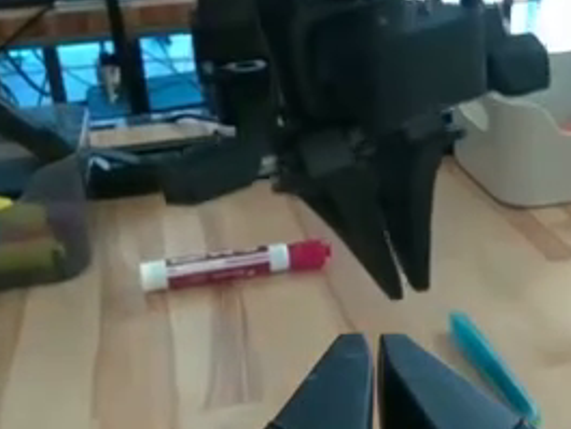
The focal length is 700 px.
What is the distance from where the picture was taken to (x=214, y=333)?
399 millimetres

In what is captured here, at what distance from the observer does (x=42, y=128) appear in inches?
21.24

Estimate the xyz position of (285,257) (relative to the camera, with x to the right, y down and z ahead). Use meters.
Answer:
(0.000, 0.028, 0.449)

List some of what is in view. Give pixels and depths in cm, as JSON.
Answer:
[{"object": "red-and-white marker", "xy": [235, 266], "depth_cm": 44.2}]

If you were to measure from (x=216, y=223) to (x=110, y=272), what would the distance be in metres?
0.094

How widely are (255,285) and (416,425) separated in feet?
1.202

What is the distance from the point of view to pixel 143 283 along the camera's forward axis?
0.454m

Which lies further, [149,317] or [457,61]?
[149,317]

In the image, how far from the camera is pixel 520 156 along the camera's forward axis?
0.498 meters

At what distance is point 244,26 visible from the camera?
1.816 ft

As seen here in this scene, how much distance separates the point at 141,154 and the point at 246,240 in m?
0.166

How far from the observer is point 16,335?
16.20 inches

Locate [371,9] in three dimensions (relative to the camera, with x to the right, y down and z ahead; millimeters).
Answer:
(32, -76, 263)

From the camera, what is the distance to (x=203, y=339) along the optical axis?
1.290 ft

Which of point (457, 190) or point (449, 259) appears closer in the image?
point (449, 259)

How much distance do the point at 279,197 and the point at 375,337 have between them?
0.685ft

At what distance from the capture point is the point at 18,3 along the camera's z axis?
1.544 metres

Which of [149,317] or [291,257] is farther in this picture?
[291,257]
